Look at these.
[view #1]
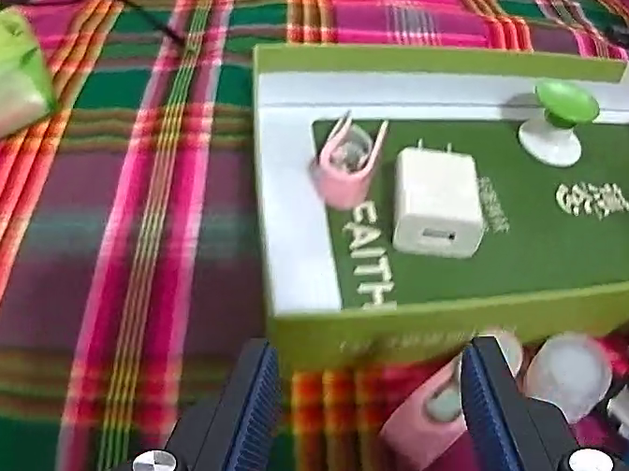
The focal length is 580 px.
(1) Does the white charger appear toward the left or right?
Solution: right
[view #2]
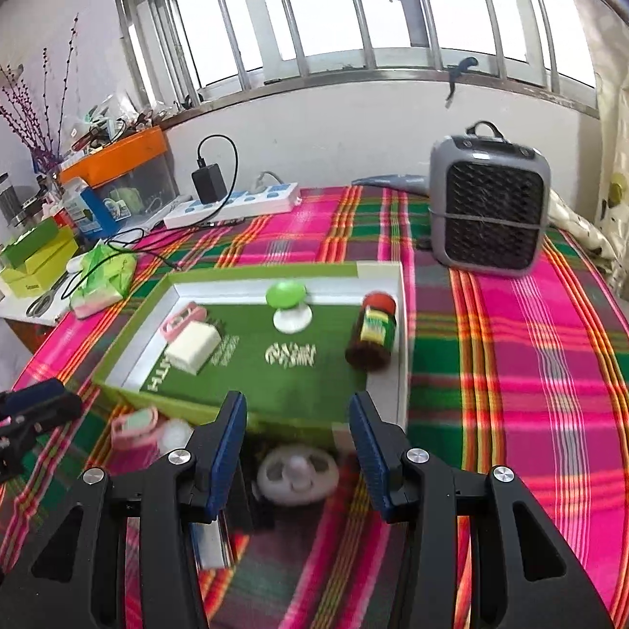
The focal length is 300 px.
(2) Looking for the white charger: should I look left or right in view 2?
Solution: left
